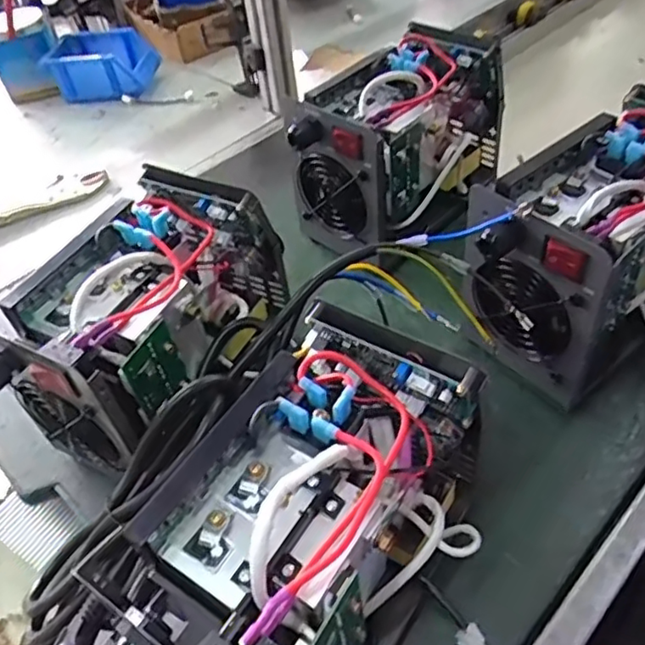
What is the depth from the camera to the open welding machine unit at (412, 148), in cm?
61.5
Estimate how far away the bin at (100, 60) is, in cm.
97.4
